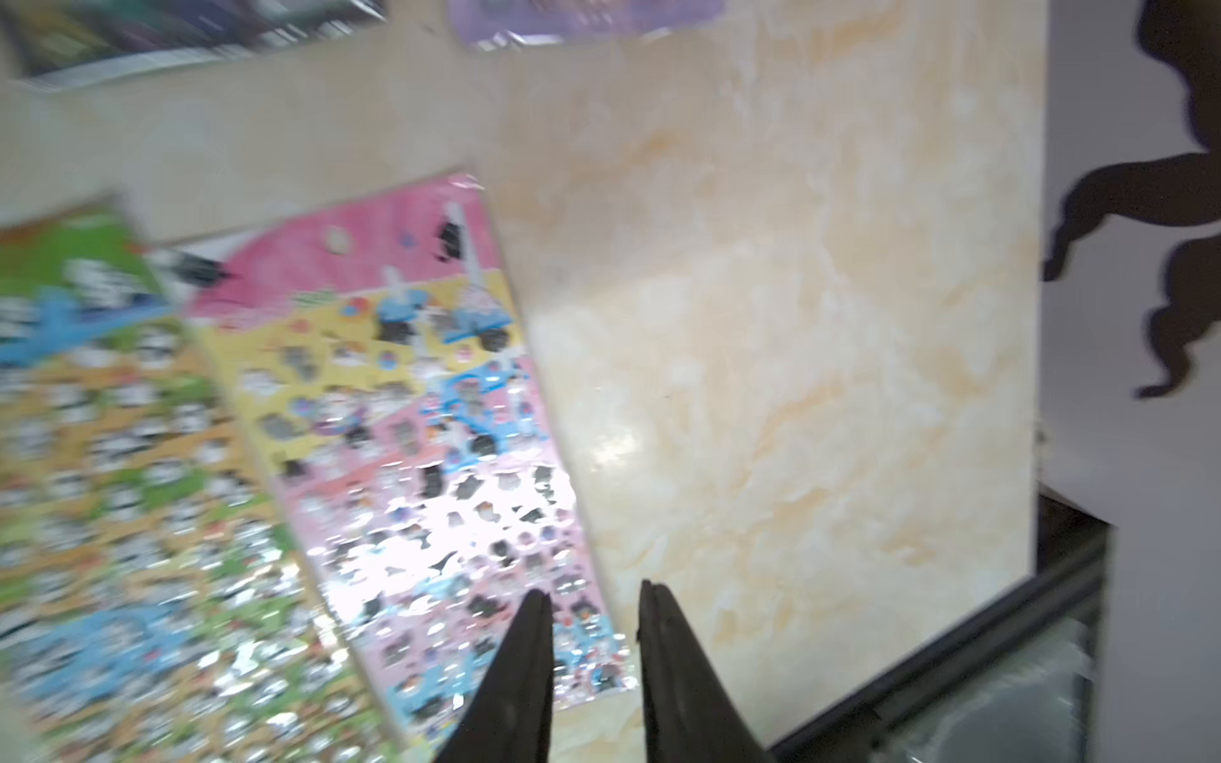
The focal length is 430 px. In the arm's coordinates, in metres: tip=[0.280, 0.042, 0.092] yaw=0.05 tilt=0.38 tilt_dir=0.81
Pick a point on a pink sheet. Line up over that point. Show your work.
Pink sheet: pixel (423, 430)
Where the gripper would land: (543, 460)
Offset right in the image ≈ -0.044 m
Offset up in the image ≈ 0.016 m
Image right, in the arm's axes = (cos(yaw), sin(yaw)) = (cos(0.05), sin(0.05)) = (0.999, 0.050)
Image up, in the arm's axes = (-sin(yaw), cos(yaw)) = (-0.050, 0.999)
Move = offset right * image right + offset up * image up = -0.044 * (0.999, 0.050) + 0.016 * (-0.050, 0.999) = (-0.045, 0.014) m
New position = tip + move = (0.280, 0.042) + (-0.045, 0.014) = (0.235, 0.056) m
Distance to move = sqrt((-0.045)^2 + 0.014^2) = 0.047 m
Lined up to begin with (within 0.02 m)? 0.047 >= 0.02, so no
